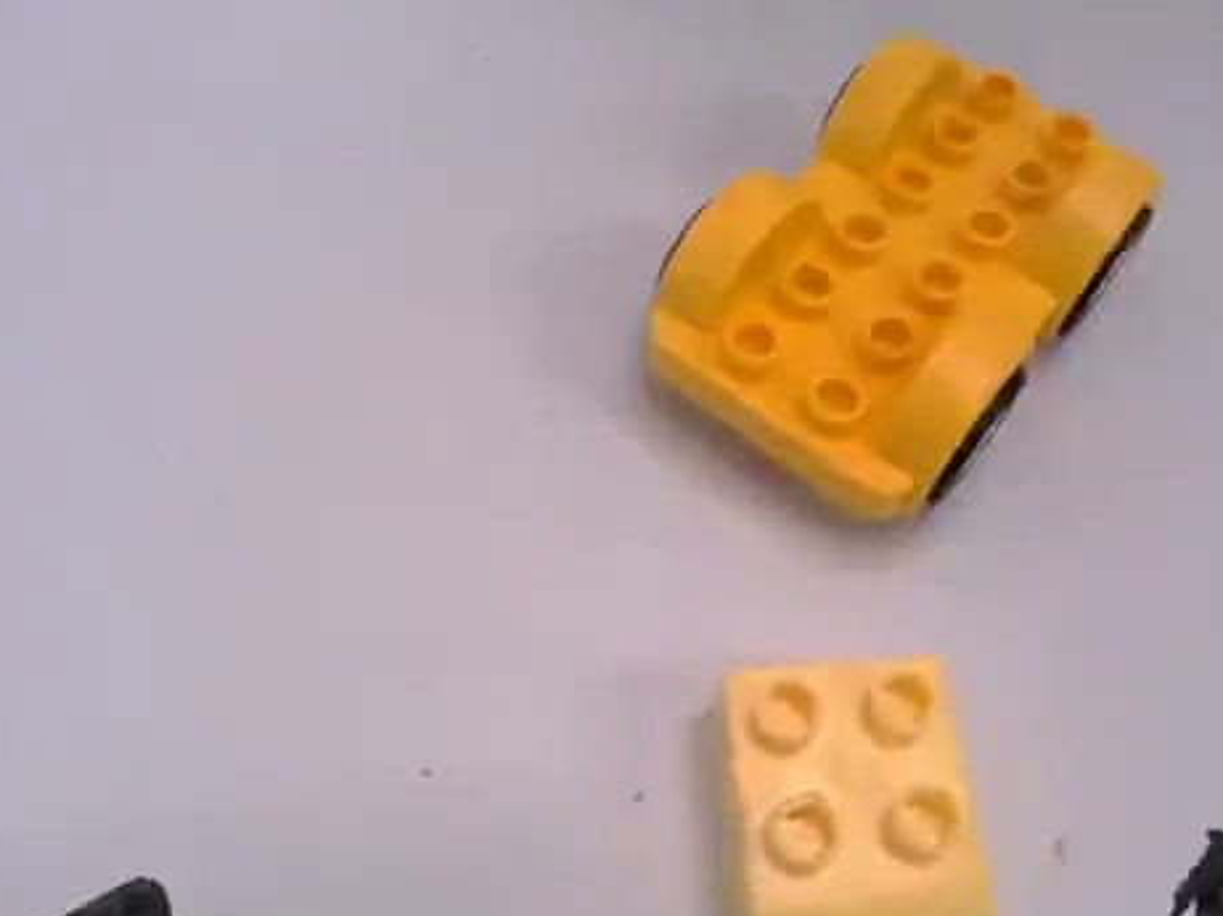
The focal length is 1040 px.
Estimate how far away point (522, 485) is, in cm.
17.8
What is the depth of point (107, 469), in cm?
17.2
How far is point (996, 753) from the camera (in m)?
0.164
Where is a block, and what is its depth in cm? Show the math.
Location: (861, 912)
Edges: (730, 857), (978, 833)
Span in pixels = √((978 - 730)² + (857 - 833)²) = 249 px
True span ≈ 3.3 cm
Distance from the camera = focal length · true span / span in pixels = 1040 · 3.3 / 249 = 13.8 cm
